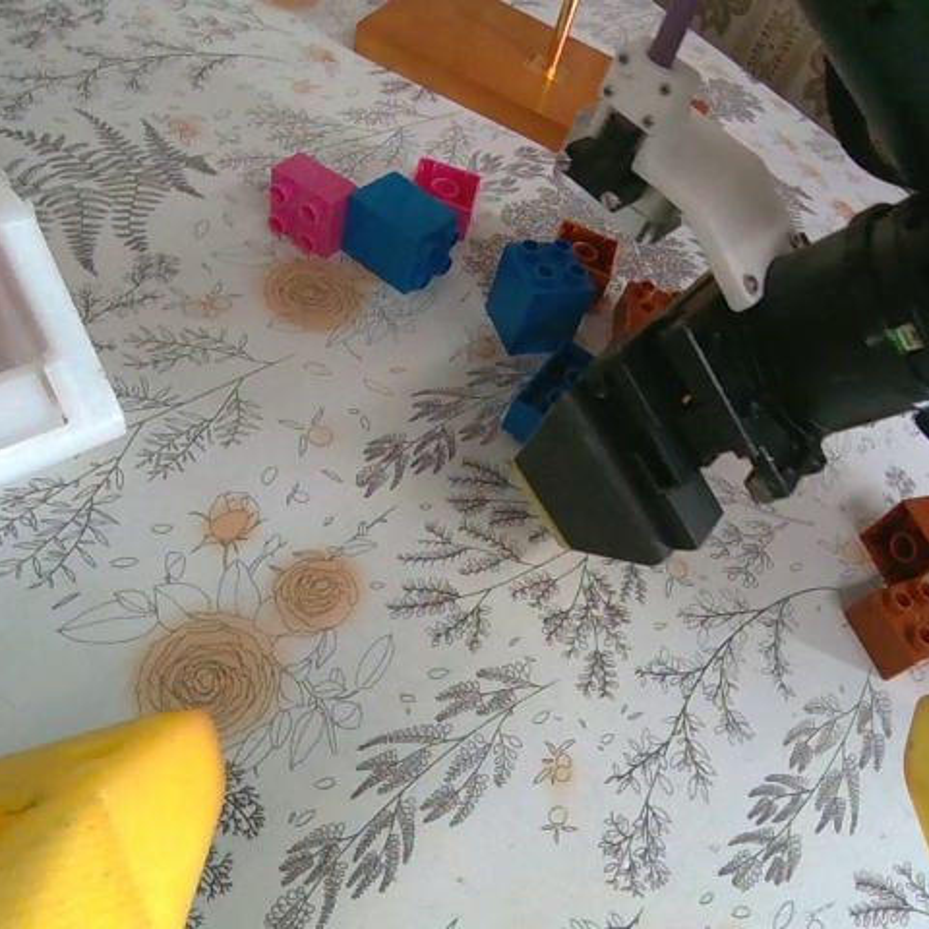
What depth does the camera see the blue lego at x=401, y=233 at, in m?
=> ~0.324 meters
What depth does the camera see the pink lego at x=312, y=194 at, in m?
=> ~0.320 meters
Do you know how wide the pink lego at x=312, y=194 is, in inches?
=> ~1.3 inches
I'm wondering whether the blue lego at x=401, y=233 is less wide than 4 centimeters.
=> no
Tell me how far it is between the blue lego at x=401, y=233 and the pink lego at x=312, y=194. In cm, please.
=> ~4.1 centimeters
